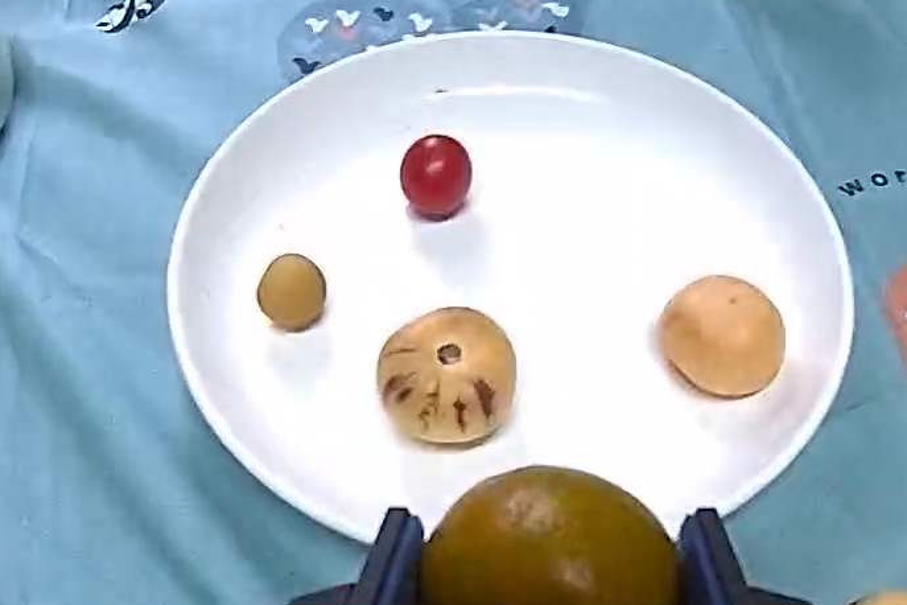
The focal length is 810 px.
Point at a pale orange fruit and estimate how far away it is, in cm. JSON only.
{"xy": [721, 336], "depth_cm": 27.2}
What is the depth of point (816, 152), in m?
0.390
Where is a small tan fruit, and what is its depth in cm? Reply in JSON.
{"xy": [292, 292], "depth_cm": 28.1}
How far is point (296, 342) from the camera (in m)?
0.287
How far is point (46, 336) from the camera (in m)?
0.270
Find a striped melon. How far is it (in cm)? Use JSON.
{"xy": [446, 378], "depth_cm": 24.7}
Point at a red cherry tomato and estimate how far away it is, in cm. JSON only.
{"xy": [437, 173], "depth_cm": 31.3}
